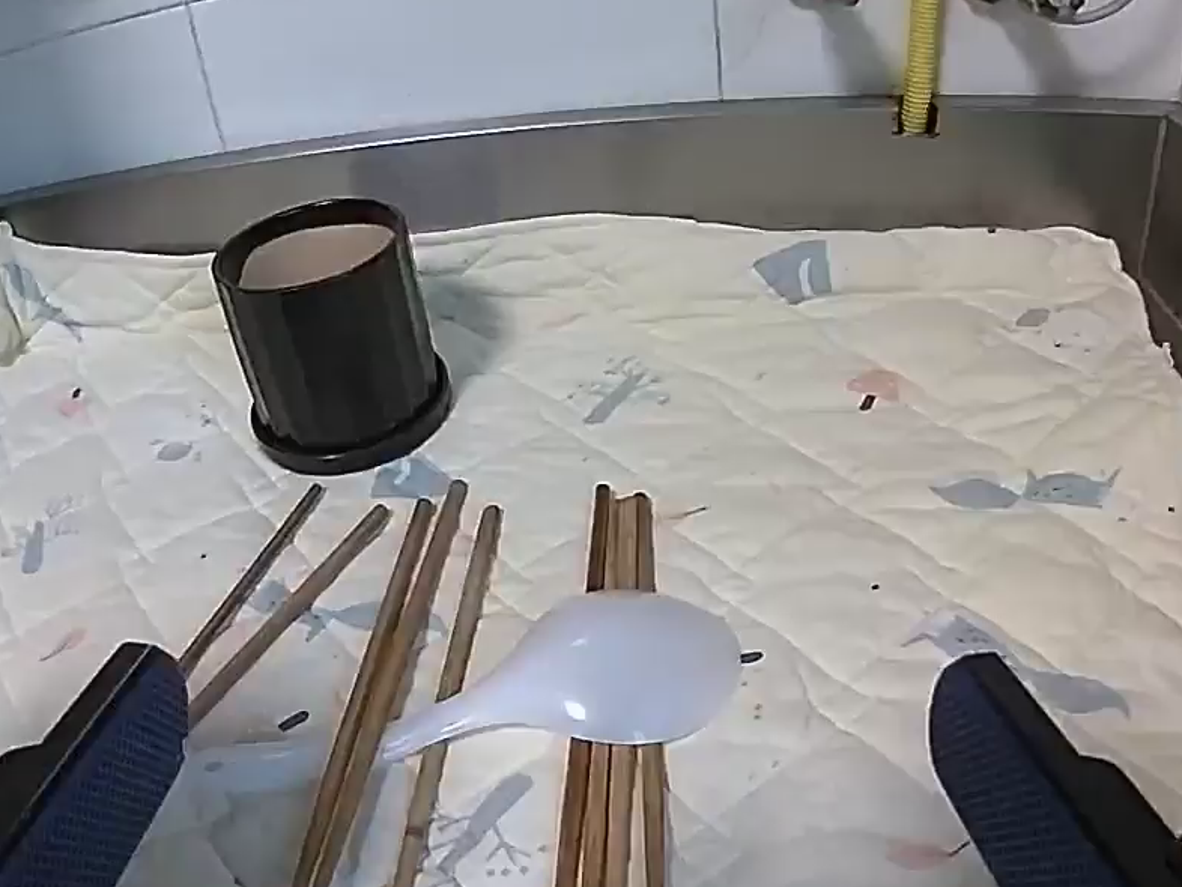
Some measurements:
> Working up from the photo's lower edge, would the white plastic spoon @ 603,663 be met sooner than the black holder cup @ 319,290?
Yes
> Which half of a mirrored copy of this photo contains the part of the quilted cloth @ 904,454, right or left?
Left
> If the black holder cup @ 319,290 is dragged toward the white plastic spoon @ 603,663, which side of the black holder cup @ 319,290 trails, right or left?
Left
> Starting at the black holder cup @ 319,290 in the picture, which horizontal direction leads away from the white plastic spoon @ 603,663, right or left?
Left
